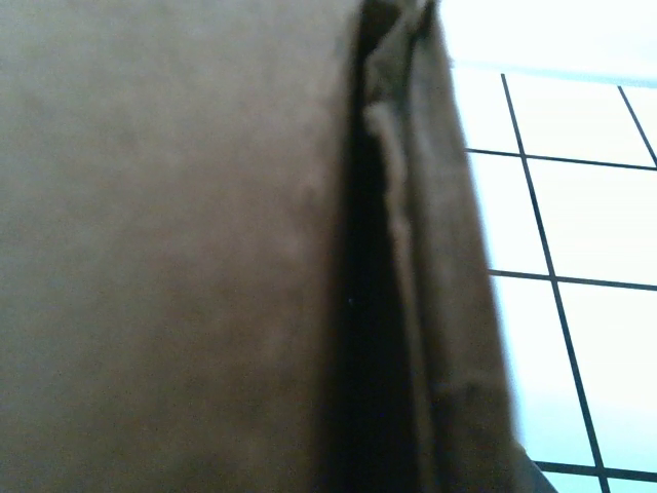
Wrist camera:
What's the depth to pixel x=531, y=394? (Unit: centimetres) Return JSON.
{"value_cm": 19.9}
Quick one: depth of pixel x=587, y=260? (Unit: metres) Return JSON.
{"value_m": 0.243}
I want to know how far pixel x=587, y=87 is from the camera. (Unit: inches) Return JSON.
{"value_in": 13.2}
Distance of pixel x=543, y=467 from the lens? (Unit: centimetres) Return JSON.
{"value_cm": 18.2}
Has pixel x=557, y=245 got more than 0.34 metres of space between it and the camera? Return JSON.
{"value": false}
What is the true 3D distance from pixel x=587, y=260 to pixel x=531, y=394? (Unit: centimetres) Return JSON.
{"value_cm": 9.7}
